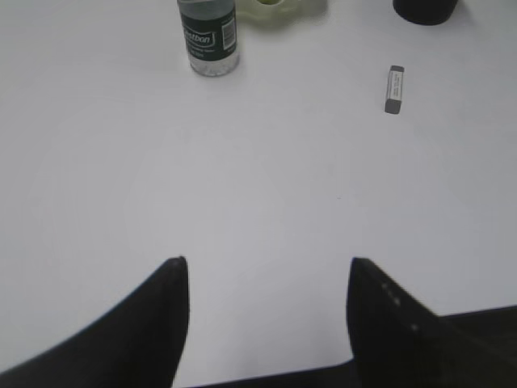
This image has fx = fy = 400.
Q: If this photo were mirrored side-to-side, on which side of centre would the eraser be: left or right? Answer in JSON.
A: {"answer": "left"}
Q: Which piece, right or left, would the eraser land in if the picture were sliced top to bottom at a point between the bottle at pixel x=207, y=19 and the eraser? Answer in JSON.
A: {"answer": "right"}
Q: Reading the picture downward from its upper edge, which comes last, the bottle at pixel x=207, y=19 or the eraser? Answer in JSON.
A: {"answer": "the eraser"}
